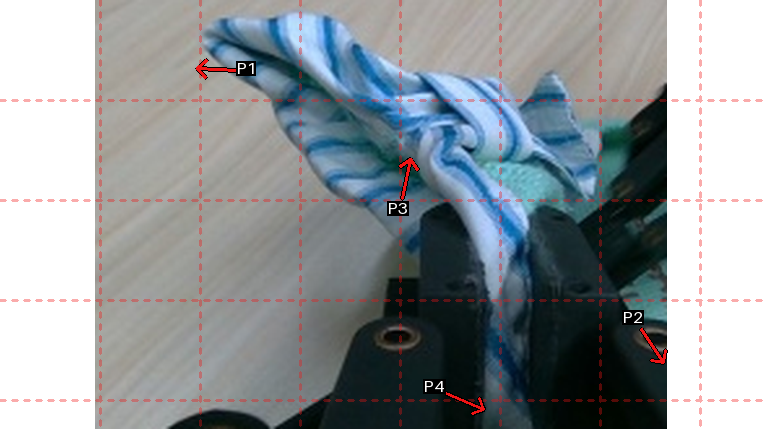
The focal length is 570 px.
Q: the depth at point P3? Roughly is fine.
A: 107 mm from the camera.
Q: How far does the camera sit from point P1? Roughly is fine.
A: Estimated at 302 mm.
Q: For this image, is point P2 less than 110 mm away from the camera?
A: yes
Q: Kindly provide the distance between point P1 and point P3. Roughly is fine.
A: It comes to 229 mm.
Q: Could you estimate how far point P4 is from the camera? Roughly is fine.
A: Depth: 86 mm.
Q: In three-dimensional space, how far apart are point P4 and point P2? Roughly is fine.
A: The distance is about 31 mm.
